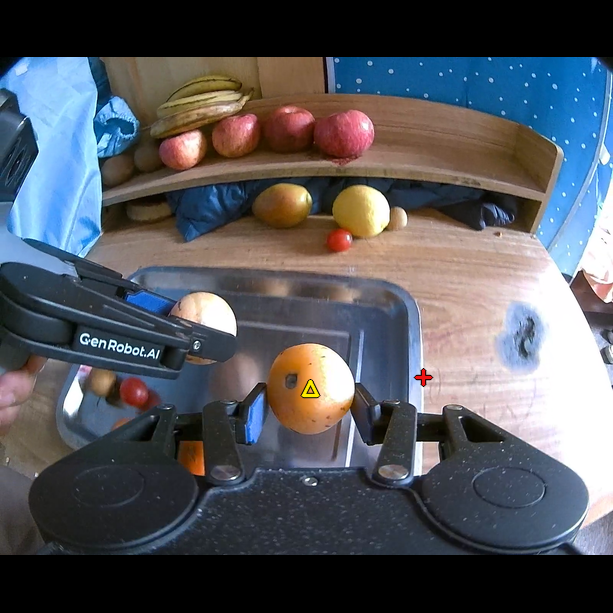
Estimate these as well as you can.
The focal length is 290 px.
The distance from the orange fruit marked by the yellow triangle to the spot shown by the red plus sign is 101 mm.
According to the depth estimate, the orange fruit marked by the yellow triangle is 115 mm from the camera.
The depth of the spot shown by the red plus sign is 181 mm.
